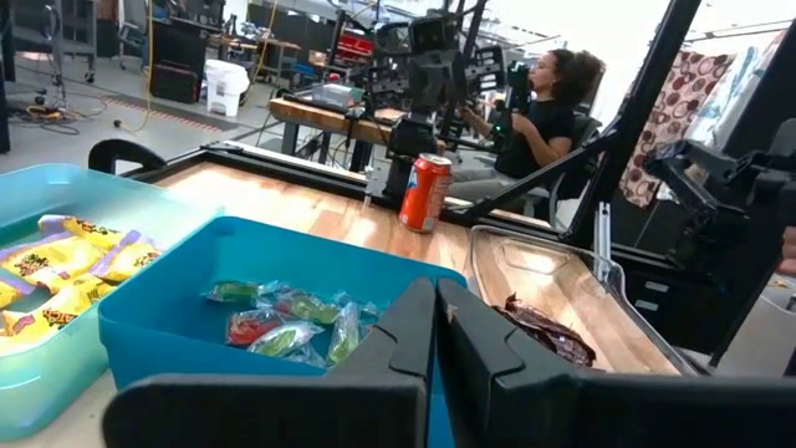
1. Could you estimate how far the yellow packet seen at (103,237) is from the camera?
39 centimetres
2. What's the depth of the red can in this frame?
64 centimetres
3. Tell me the width of the red can in the real world.
6 centimetres
